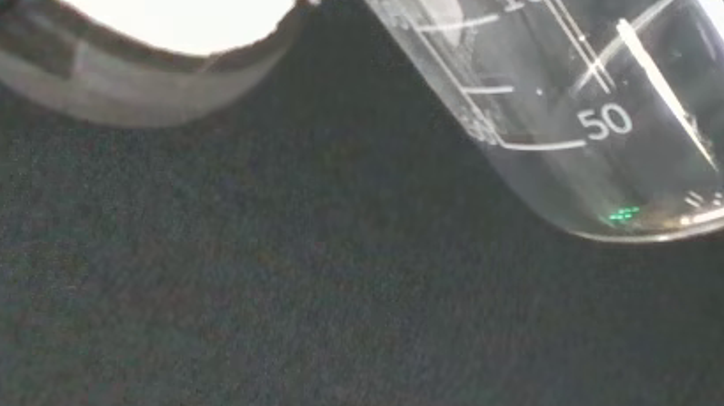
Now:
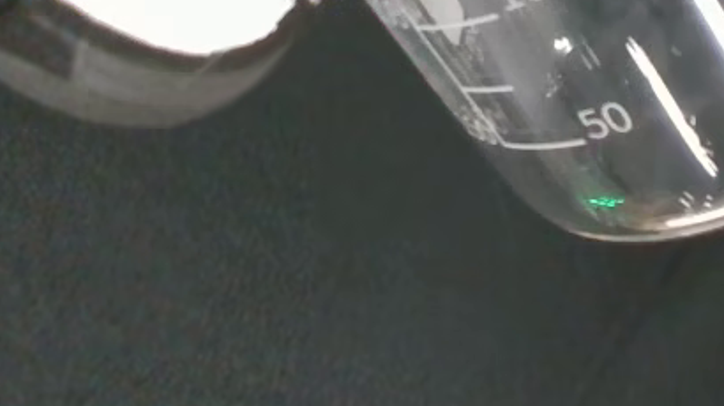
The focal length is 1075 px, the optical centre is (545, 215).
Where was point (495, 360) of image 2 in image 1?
[591, 370]
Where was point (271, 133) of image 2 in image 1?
[344, 142]
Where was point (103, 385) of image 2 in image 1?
[192, 398]
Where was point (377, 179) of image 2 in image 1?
[455, 185]
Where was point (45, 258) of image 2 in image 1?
[128, 273]
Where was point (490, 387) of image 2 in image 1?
[587, 398]
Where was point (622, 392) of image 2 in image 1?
out of view
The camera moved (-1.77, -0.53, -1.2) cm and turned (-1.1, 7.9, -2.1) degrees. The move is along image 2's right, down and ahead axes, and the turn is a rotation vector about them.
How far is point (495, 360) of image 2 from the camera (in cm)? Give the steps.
Match in image 1: (591, 370)
Lens distortion: small
With the camera's turn undone = (591, 370) rotated by (1.1, -7.9, 2.1) degrees = (437, 348)
Disparity in x = 437 − 495 = -58 px
Pixels from centre = 437 − 545 = -108 px
Depth = (focal length × move right − pixels from centre × move ahead) / disparity = (1075 × (-1.77) − (-108) × (-1.2)) / (-58) = (-1902.75 − 129.6) / (-58) = -2032.35 / (-58) = 35.0 cm
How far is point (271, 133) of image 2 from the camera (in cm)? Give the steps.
Match in image 1: (344, 142)
Lens distortion: small
With the camera's turn undone = (344, 142) rotated by (1.1, -7.9, 2.1) degrees = (188, 108)
Disparity in x = 188 − 271 = -83 px
Pixels from centre = 188 − 545 = -357 px
Depth = (focal length × move right − pixels from centre × move ahead) / disparity = (1075 × (-1.77) − (-357) × (-1.2)) / (-83) = (-1902.75 − 428.4) / (-83) = -2331.15 / (-83) = 28.1 cm
